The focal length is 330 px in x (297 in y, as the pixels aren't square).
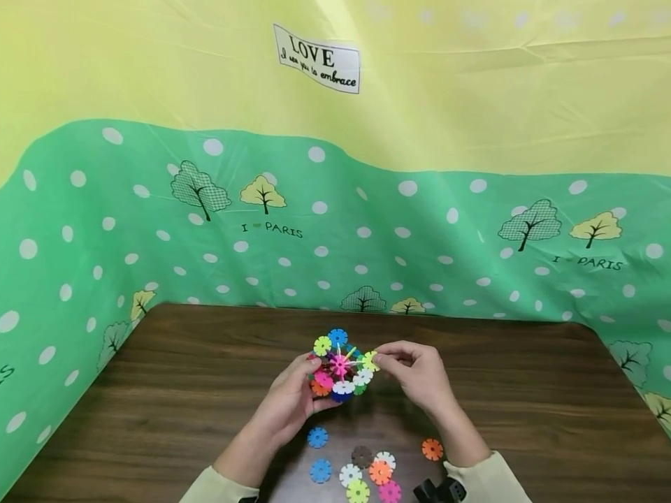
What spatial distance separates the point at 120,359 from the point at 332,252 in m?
0.465

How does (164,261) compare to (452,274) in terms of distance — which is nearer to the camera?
(452,274)

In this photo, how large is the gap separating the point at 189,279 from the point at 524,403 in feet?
2.296

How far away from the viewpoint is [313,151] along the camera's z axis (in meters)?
0.492

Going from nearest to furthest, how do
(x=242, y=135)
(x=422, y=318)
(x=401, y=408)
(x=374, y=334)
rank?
(x=242, y=135) < (x=401, y=408) < (x=374, y=334) < (x=422, y=318)

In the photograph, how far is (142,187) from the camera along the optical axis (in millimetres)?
568

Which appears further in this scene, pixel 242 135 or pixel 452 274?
pixel 452 274

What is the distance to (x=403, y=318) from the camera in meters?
0.737

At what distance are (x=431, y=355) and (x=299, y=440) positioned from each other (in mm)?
265

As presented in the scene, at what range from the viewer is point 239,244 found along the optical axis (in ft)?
2.040

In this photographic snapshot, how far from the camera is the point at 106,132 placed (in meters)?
0.501

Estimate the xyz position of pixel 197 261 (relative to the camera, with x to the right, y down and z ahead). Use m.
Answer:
(-0.282, 0.024, 0.691)

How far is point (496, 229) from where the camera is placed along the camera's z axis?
1.840ft

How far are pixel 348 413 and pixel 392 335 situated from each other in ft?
0.615

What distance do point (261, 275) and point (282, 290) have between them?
6.4 cm

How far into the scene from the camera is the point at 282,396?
43.5 cm

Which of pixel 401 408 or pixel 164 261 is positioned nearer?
pixel 401 408

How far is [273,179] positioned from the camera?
0.529 metres

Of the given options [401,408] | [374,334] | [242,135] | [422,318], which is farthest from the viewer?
[422,318]

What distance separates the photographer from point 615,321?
62.1cm

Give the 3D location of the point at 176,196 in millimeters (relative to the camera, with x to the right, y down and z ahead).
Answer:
(-268, -103, 573)

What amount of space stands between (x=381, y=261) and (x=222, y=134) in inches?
14.36

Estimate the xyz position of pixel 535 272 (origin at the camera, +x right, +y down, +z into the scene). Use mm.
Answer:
(397, 46, 621)
